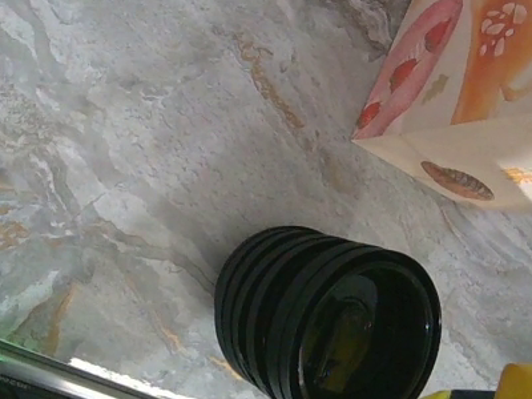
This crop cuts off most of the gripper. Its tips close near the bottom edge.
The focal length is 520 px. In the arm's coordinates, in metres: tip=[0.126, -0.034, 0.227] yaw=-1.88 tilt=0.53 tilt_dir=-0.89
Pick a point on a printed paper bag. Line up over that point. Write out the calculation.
Printed paper bag: at (514, 40)
Where the gripper would land: (119, 257)
Error right in the image ≈ 0.163 m
Error up in the image ≈ 0.105 m
Image right, in the arm's axes = (cos(yaw), sin(yaw)) = (cos(-1.88), sin(-1.88)) = (-0.304, -0.953)
Image up, in the arm's axes = (-sin(yaw), cos(yaw)) = (0.953, -0.304)
Move = error right × image right + error up × image up = 0.163 × (-0.304, -0.953) + 0.105 × (0.953, -0.304) = (0.051, -0.187) m
New position = tip + move = (0.126, -0.034) + (0.051, -0.187) = (0.177, -0.221) m
Length of the move = √(0.051² + (-0.187)²) = 0.194 m
Lined up before moving (within 0.02 m)? 0.194 ≥ 0.02, so no
